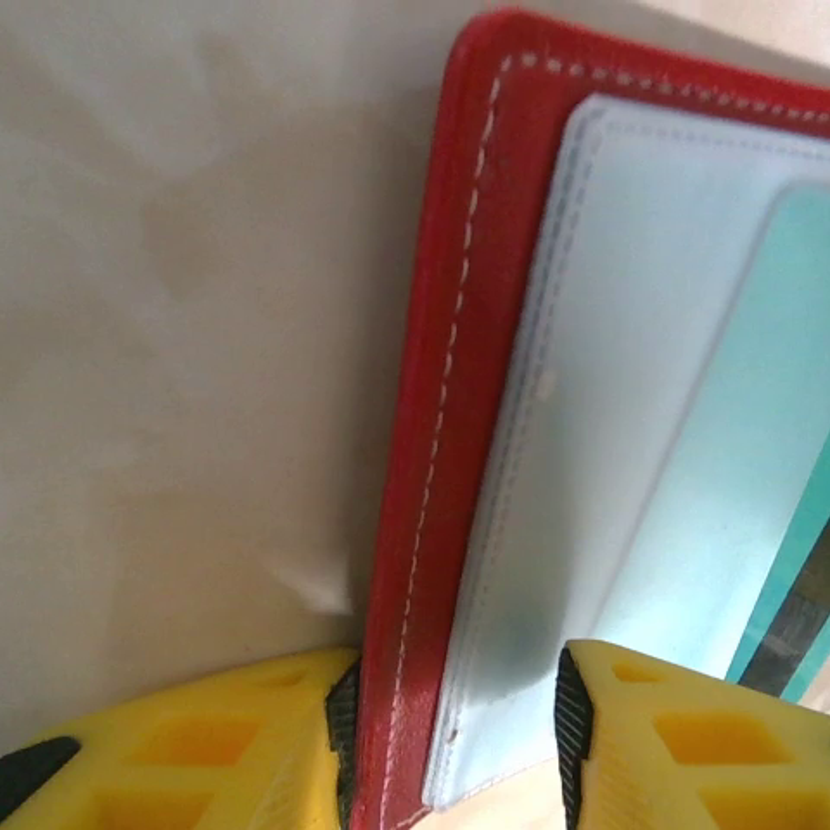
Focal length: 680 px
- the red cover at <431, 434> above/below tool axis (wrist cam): up by 4.0 centimetres
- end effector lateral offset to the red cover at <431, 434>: left by 0.3 centimetres
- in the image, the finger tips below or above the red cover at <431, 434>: below
